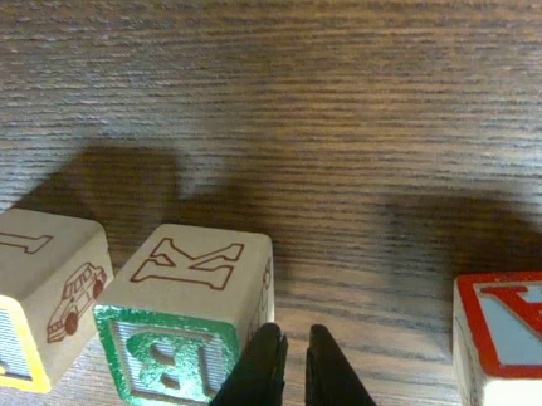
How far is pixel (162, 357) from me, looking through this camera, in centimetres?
Approximately 8.3cm.

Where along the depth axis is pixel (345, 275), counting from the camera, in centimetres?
Looks like 10.2cm.

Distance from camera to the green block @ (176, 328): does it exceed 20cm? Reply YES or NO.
NO

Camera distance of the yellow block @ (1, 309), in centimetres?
I'd estimate 8.6cm.

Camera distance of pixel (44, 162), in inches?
That's 4.2in.

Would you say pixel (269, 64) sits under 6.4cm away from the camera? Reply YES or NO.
NO

